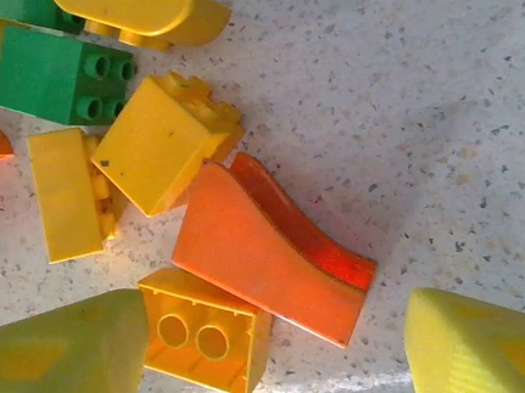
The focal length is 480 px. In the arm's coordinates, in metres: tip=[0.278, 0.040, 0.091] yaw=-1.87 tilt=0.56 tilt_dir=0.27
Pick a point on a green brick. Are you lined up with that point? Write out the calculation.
Green brick: pixel (66, 80)
Spot straight below the gripper: (348, 230)
Gap right in the picture ≈ -0.097 m
Gap up in the picture ≈ 0.056 m
Picture right, in the arm's axes = (cos(yaw), sin(yaw)) = (cos(-1.87), sin(-1.87)) = (-0.295, -0.956)
Picture up, in the arm's axes = (-sin(yaw), cos(yaw)) = (0.956, -0.295)
Move = gap right · picture right + gap up · picture up = -0.097 · (-0.295, -0.956) + 0.056 · (0.956, -0.295) = (0.082, 0.076) m
New position = tip + move = (0.278, 0.040) + (0.082, 0.076) = (0.360, 0.116) m
Distance to move = √(0.082² + 0.076²) = 0.112 m
Lined up (within 0.02 m)? 0.112 ≥ 0.02, so no
